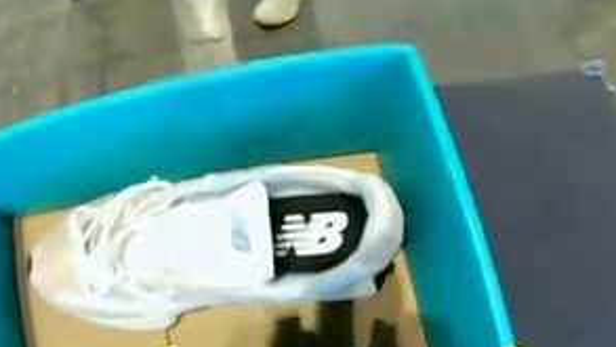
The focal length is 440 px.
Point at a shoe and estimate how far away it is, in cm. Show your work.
Pixel: (158, 251)
Endpoints: (205, 177), (226, 304)
Size in the image = √((226 - 205)² + (304 - 177)²) = 129 px
Physical size ≈ 8.0 cm
Distance from the camera = focal length · physical size / size in the image = 440 · 8.0 / 129 = 27.3 cm
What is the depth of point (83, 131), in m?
0.250
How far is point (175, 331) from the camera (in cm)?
33.1
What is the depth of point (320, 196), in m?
0.325
